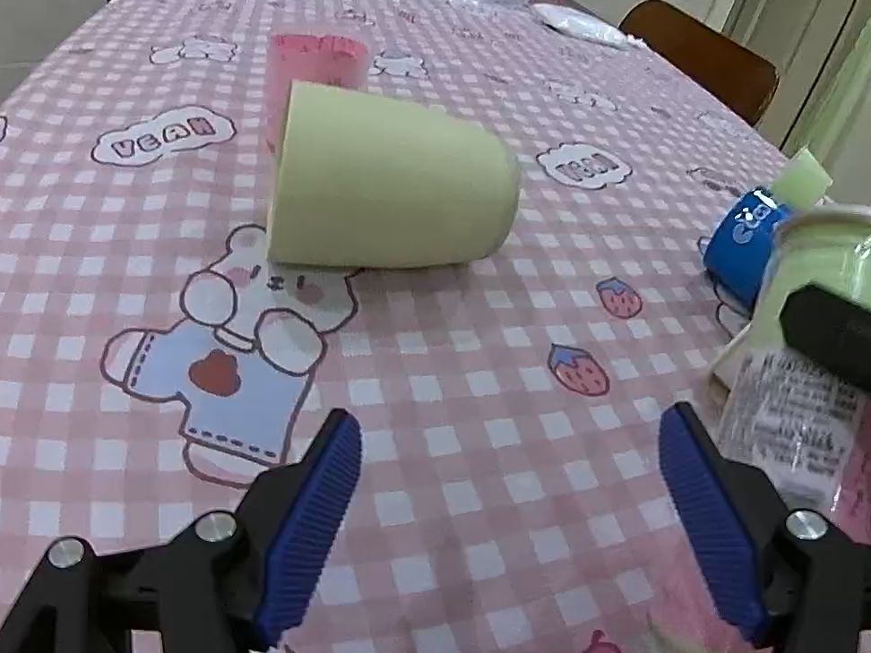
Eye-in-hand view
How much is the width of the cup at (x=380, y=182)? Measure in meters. 0.072 m
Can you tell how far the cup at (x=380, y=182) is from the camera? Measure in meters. 0.209 m
